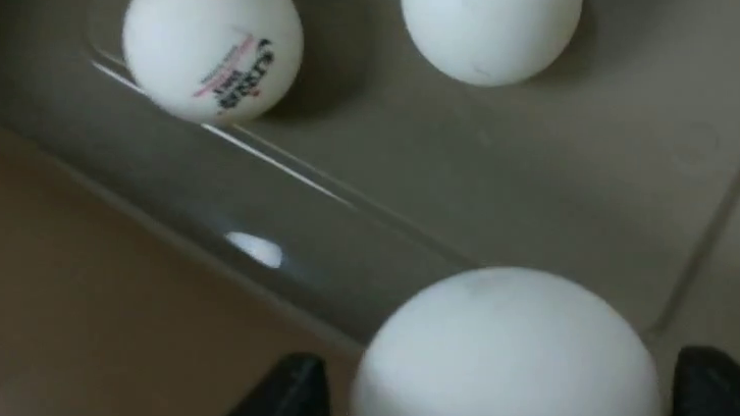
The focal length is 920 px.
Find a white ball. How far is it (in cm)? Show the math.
Position in the image: (212, 20)
Edges: (123, 39), (302, 39)
Apparent span = 302 - 123 = 179 px
True span ≈ 4.1 cm
Distance from the camera = focal length * true span / apparent span = 920 * 4.1 / 179 = 21.1 cm
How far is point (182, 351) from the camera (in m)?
0.191
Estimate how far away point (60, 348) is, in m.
0.174
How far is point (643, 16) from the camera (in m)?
0.219
